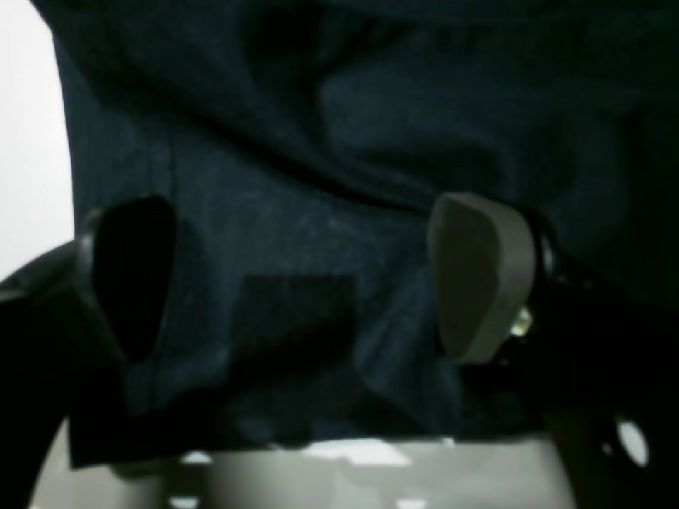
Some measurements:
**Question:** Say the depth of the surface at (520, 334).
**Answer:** 7.0 cm.

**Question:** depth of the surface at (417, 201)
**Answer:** 11.3 cm.

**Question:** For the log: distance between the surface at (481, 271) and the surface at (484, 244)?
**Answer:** 0.5 cm.

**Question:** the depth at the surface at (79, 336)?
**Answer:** 6.4 cm.

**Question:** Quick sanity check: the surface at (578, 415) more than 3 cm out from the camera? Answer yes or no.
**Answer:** Yes.

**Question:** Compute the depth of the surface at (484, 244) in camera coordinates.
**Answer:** 7.0 cm.

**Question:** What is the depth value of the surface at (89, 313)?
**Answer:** 6.4 cm.

